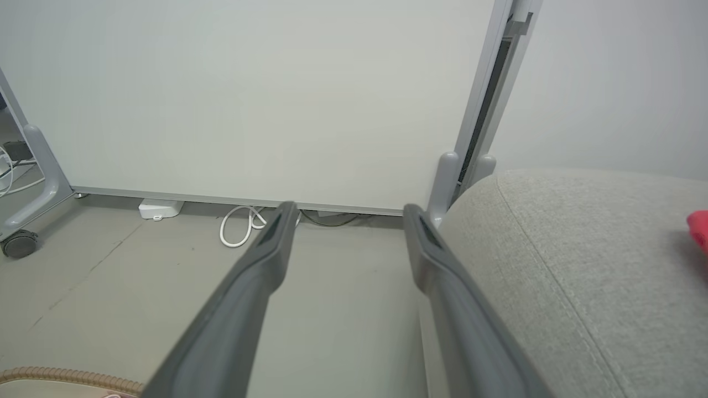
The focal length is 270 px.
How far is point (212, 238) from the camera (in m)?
0.67
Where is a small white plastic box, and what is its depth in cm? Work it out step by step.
Pixel: (160, 209)
Edge pixels: (138, 209), (179, 211)
Size in pixels = sqrt((179 - 138)^2 + (211 - 209)^2) = 41 px
Actual size: about 10.2 cm
Depth = focal length * actual size / size in pixels = 270 * 10.2 / 41 = 67.2 cm
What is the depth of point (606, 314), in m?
0.15
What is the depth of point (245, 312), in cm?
6.8
